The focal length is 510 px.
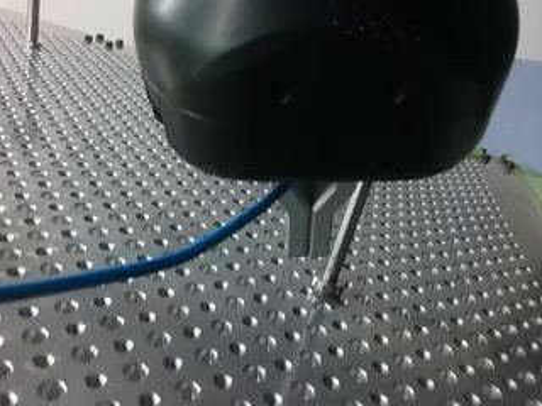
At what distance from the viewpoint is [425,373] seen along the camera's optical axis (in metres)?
0.224

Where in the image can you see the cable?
[116,273]

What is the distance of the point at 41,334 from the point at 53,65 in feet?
1.366

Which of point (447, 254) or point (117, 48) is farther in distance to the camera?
point (117, 48)

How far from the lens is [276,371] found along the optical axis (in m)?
0.201

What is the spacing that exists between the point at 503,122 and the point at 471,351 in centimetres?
65.3

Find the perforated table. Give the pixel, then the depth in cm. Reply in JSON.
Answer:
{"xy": [33, 170], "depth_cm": 30.7}

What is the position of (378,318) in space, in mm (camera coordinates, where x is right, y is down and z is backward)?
(55, 59, -260)

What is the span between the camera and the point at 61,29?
703mm

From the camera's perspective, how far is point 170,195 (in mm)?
327

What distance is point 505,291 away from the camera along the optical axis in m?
0.316

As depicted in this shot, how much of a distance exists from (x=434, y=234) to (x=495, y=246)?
49mm

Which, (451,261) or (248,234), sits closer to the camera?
(248,234)

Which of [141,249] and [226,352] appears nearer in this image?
[226,352]

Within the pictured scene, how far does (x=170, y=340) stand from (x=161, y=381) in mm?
22

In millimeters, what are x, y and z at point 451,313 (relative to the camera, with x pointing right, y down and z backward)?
(97, 60, -276)

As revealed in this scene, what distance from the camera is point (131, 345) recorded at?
194mm

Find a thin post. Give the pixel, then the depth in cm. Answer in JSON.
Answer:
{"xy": [341, 242], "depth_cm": 25.4}

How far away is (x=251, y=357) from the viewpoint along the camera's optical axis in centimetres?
20.5

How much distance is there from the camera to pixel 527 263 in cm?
36.7
